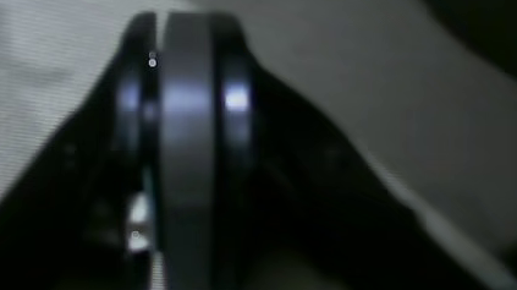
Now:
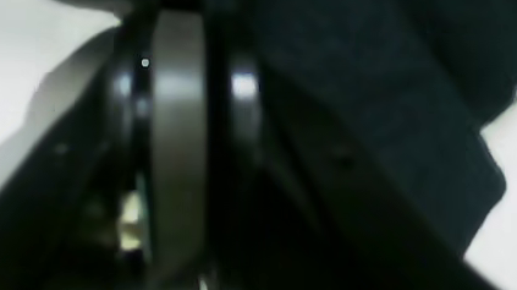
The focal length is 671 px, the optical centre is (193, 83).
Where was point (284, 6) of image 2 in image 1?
out of view
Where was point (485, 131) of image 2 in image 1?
out of view
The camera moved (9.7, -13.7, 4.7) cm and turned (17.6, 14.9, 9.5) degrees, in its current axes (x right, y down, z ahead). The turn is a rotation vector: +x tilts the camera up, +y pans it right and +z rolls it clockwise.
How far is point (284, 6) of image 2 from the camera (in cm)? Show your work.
Match in image 1: out of view, so can't triangulate
Depth ≈ 14.3 cm
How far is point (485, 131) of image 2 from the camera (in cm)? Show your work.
Match in image 1: out of view, so can't triangulate
Depth ≈ 19.1 cm
